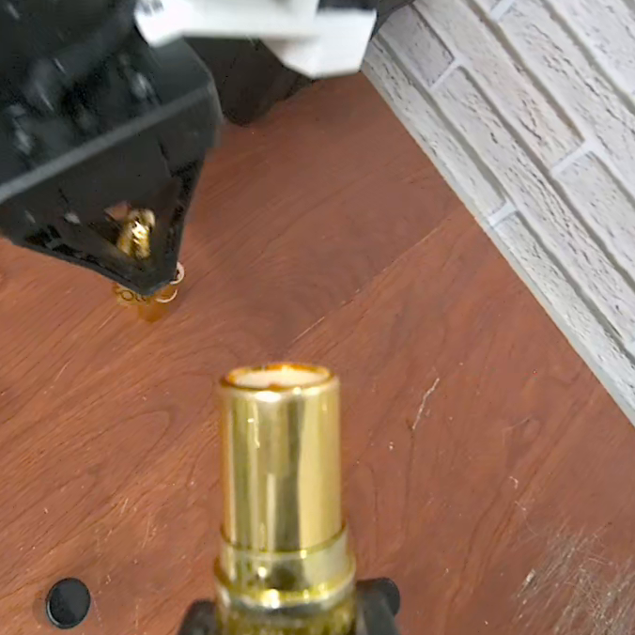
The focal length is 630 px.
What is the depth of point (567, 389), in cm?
57.6
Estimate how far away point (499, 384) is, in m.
0.546
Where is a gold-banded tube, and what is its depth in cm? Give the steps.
Pixel: (286, 554)
Endpoints: (217, 609), (352, 609)
Apparent span = 352 - 217 = 135 px
Physical span ≈ 1.6 cm
Distance from the camera = focal length · physical span / apparent span = 630 · 1.6 / 135 = 7.5 cm
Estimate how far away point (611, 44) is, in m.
0.506
